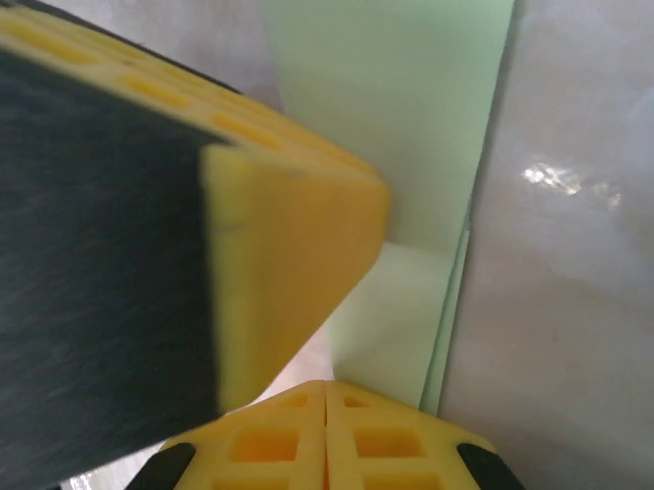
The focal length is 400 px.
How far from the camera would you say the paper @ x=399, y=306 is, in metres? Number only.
0.078
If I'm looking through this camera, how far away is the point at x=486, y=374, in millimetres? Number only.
67
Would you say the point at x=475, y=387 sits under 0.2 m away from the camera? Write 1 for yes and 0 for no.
1
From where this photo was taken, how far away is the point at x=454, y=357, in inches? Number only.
2.8
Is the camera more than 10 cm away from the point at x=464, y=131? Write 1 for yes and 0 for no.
0
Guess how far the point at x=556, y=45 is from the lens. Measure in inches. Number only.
2.2
